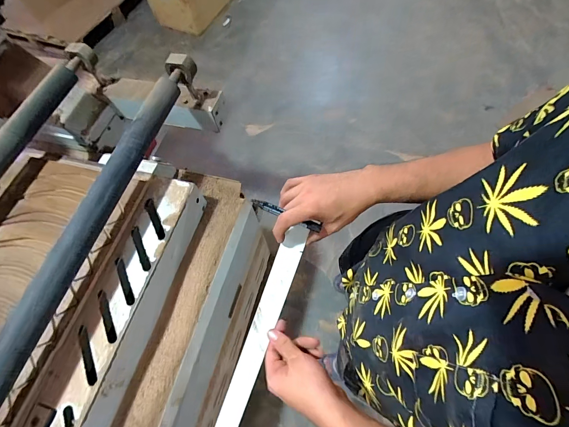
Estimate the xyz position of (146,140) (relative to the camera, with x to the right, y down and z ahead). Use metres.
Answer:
(-0.329, -0.175, 0.712)

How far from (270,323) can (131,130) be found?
522 millimetres

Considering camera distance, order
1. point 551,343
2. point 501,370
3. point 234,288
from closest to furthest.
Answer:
1. point 551,343
2. point 501,370
3. point 234,288

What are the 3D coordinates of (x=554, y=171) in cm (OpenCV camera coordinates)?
(19.5, -3.0, 21.5)

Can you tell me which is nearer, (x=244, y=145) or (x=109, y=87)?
(x=109, y=87)

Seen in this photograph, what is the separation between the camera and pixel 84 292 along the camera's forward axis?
66.0 centimetres

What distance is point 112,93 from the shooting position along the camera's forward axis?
0.947 metres

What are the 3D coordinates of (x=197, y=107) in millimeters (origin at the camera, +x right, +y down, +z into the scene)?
(-257, -312, 878)

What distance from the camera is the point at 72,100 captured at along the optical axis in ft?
2.987

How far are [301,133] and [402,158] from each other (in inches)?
24.95

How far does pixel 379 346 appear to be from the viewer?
15.17 inches

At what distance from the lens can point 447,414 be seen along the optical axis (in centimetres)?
25.2

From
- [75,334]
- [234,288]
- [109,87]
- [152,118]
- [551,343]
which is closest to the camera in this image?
[551,343]

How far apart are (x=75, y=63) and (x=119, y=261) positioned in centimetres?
61.1

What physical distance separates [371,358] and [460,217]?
0.235 metres

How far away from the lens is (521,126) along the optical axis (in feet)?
1.142

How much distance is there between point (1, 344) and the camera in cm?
48.9

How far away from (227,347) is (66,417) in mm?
598

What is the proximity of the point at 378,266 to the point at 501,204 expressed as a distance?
0.744 feet

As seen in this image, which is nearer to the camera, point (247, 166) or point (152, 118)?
point (152, 118)

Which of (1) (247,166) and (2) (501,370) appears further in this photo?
(1) (247,166)

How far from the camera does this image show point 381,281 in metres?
0.422

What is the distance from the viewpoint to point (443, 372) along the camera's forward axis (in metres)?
0.275
